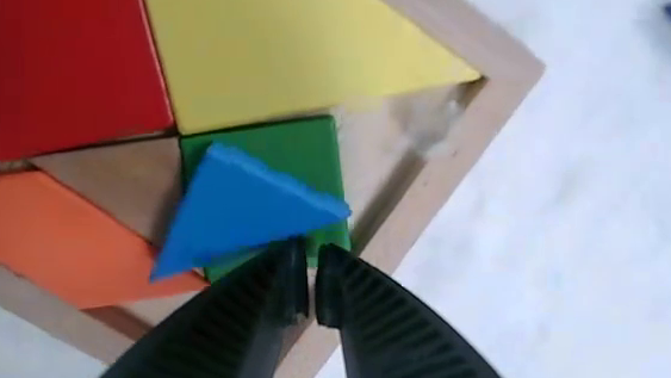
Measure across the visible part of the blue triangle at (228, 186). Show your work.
Actual size ≈ 2.7 cm
Edge pixels: (214, 143), (250, 248)
Size in pixels = √((250 - 214)² + (248 - 143)²) = 111 px
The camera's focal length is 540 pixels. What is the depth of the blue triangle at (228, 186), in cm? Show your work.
Distance from the camera = focal length × actual size / size in pixels = 540 × 2.7 / 111 = 13.1 cm
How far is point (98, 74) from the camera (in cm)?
12.1
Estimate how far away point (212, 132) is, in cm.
12.6
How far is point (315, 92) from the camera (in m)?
0.124
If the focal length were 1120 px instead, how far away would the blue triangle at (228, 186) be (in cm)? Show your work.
Distance from the camera = focal length × actual size / size in pixels = 1120 × 2.7 / 111 = 27.2 cm
